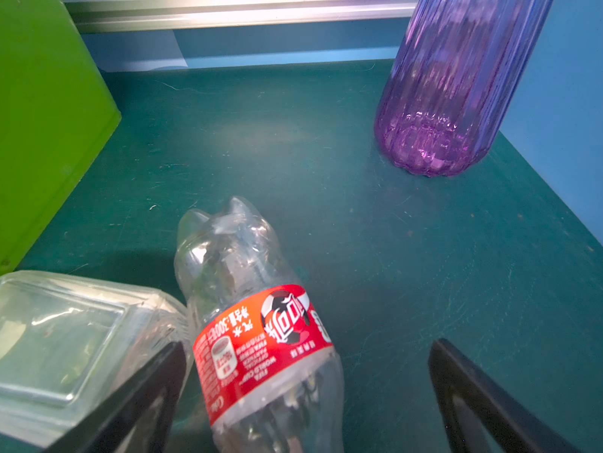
more distant: the point at 331,147 or the point at 539,393:
The point at 331,147.
the point at 29,128 camera distance:
187 millimetres.
the point at 539,393 / the point at 28,126 distance:
378 millimetres.
